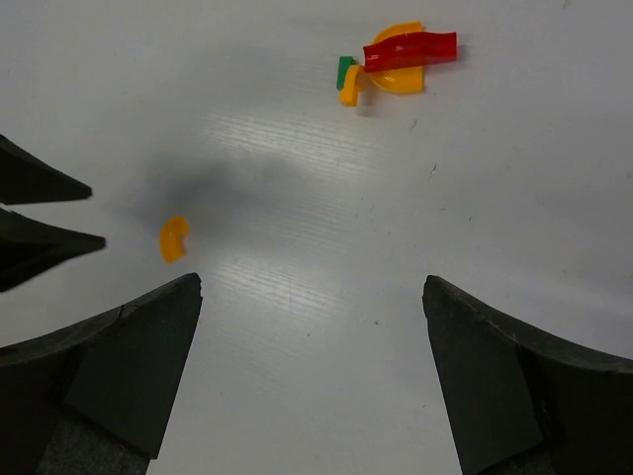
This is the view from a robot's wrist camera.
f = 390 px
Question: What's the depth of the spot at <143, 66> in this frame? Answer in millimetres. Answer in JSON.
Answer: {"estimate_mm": 357}

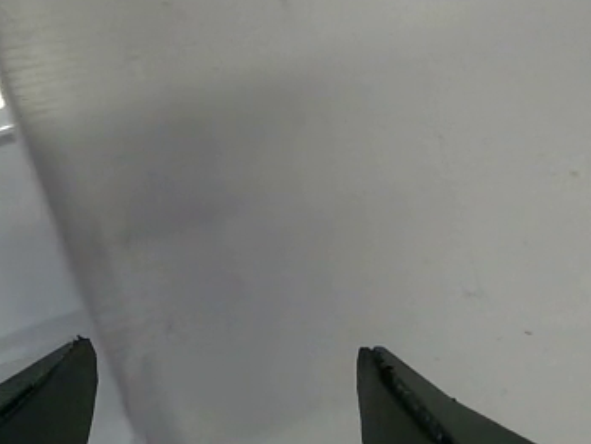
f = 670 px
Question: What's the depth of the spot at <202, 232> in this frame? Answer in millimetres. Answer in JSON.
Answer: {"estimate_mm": 265}

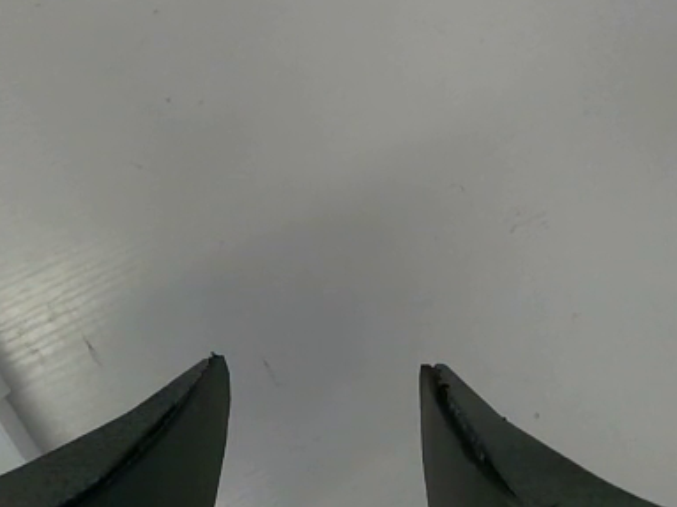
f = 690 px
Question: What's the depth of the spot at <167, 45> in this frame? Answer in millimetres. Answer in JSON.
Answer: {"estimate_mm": 351}

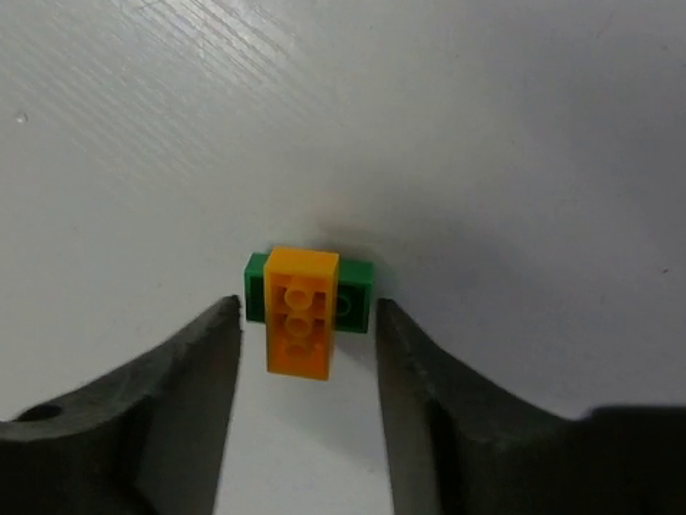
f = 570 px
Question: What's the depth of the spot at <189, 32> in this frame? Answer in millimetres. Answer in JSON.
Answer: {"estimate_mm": 124}

